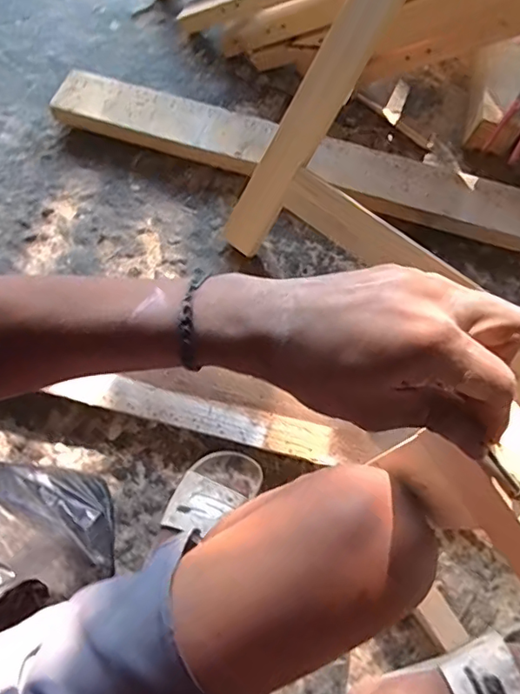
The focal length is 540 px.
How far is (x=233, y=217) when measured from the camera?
34.91 inches

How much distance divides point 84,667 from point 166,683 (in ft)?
0.235

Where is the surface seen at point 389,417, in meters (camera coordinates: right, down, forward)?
(0.061, 0.033, 0.258)

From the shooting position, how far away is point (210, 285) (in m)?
0.268

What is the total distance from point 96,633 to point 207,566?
0.334ft

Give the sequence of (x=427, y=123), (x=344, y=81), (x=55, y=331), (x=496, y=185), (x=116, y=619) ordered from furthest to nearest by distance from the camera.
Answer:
(x=427, y=123) → (x=496, y=185) → (x=344, y=81) → (x=116, y=619) → (x=55, y=331)

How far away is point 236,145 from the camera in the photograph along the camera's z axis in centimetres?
94.1

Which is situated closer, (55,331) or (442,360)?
(442,360)

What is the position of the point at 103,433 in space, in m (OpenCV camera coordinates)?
(-0.248, 0.137, 0.841)

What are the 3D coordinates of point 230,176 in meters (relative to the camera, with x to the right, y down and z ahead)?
(-0.053, -0.310, 0.960)

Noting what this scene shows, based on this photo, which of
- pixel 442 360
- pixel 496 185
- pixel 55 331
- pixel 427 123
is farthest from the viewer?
pixel 427 123

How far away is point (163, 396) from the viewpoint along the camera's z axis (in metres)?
0.797

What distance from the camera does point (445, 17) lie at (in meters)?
0.835

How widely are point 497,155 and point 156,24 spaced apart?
72.4 cm

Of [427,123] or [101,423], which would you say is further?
[427,123]

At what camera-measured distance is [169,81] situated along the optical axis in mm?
1042

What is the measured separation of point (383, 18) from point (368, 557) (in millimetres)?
683

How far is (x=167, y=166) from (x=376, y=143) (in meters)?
0.394

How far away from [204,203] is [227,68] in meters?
0.310

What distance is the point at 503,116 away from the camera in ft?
3.068

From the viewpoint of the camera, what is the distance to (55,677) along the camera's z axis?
1.326 ft

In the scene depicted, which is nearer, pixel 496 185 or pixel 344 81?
pixel 344 81

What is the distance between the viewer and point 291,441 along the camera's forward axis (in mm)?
778
